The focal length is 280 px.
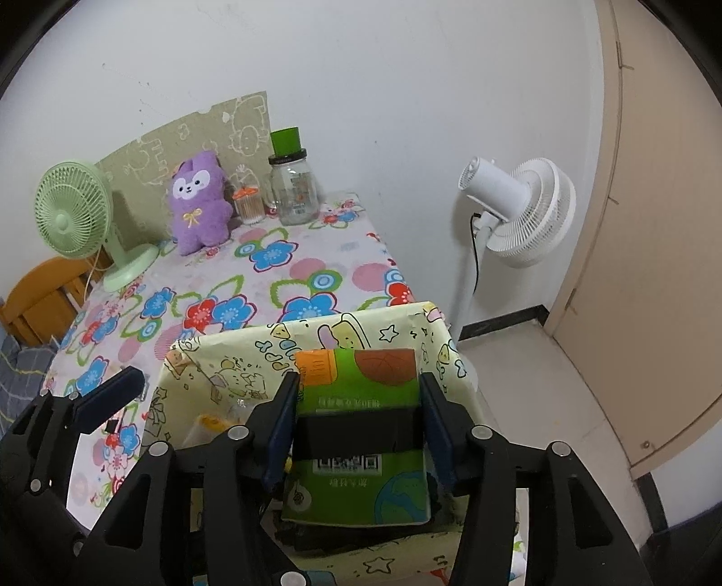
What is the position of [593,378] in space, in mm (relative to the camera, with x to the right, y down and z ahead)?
(1011, 298, 851)

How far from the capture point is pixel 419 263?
2.667 feet

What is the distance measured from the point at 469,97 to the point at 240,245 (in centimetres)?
63.9

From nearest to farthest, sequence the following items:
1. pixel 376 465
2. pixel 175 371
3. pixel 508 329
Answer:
pixel 376 465, pixel 175 371, pixel 508 329

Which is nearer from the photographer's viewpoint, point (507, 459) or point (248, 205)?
point (507, 459)

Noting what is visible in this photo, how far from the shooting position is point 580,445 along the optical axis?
0.726m

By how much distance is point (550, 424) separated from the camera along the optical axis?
82.4 cm

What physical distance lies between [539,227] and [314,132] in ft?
1.686

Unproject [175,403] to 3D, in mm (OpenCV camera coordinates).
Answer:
(-126, 65, 153)

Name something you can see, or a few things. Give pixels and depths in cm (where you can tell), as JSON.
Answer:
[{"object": "purple plush toy", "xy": [199, 203], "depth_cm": 45.1}, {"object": "white floor fan", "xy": [519, 212], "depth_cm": 51.9}, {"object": "green soft pack", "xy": [361, 401], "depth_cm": 9.9}, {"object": "glass jar", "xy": [293, 194]}, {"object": "green desk fan", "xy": [75, 210]}]

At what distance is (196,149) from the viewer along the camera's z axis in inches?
18.42

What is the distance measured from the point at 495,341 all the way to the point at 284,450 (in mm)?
1252

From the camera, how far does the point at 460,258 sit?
0.832 m

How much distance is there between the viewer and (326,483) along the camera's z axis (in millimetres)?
84

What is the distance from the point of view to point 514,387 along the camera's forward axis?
974 mm

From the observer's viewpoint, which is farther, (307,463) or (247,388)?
(247,388)

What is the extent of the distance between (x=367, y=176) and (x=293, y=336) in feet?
1.803

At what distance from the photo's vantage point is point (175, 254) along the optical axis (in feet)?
1.658
